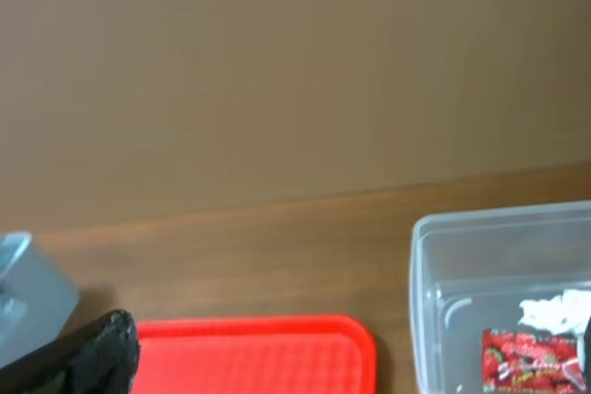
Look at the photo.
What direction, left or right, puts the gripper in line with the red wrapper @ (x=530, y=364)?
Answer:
right
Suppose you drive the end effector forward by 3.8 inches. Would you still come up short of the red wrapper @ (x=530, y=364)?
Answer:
yep
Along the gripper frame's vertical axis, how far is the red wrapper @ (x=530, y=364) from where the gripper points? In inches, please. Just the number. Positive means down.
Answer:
9.6
